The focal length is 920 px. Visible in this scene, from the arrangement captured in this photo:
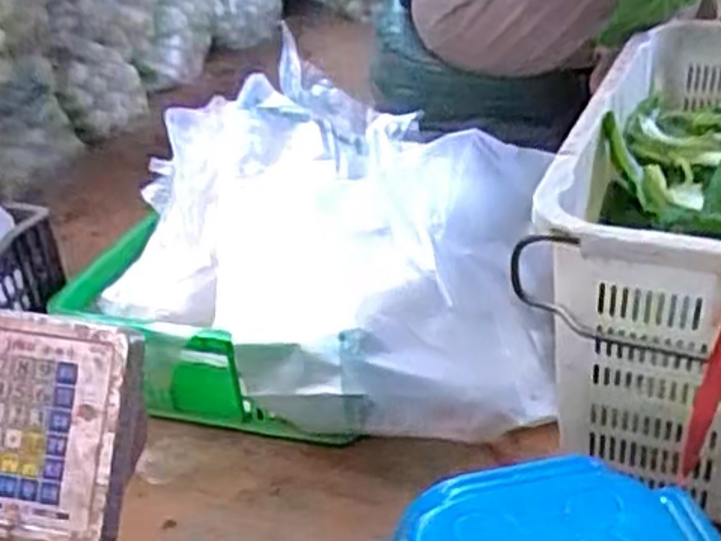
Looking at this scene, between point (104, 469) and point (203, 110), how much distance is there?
786mm

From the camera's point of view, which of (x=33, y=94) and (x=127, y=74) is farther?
(x=127, y=74)

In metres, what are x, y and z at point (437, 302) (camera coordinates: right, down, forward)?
(0.097, 0.040, 1.147)

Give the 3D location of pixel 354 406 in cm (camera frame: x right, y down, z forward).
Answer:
(-0.6, 15.2, 102.5)

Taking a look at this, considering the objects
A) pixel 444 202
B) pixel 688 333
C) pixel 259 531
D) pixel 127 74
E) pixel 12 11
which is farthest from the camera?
pixel 127 74

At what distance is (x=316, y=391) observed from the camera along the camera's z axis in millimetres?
1049

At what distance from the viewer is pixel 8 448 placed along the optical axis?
631 mm

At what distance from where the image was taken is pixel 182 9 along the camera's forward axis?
2128 mm

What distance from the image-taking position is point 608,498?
2.194ft

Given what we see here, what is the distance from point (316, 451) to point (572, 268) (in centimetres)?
41.7

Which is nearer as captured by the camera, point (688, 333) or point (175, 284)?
point (688, 333)

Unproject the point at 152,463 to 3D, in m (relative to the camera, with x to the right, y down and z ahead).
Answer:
(-0.246, 0.230, 1.111)

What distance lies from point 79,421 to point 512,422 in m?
0.57

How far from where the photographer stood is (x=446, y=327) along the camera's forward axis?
1.13 m

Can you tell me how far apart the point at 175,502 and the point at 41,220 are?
15.05 inches

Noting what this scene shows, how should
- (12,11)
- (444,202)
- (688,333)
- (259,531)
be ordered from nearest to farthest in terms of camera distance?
(688,333) < (259,531) < (444,202) < (12,11)

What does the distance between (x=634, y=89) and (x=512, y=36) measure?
355mm

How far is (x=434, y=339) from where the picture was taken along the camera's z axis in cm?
111.4

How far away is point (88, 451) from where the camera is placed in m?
0.62

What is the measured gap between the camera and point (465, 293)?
3.864 feet

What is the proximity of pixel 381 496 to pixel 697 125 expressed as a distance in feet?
1.97

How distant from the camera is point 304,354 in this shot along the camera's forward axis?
3.419 feet

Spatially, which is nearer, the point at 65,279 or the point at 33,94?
the point at 65,279
